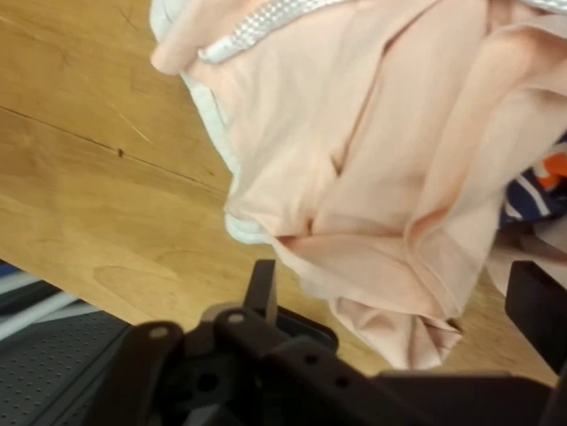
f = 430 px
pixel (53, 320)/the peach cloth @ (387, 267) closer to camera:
peach cloth @ (387, 267)
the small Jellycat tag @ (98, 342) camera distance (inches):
not in view
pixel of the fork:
not in the image
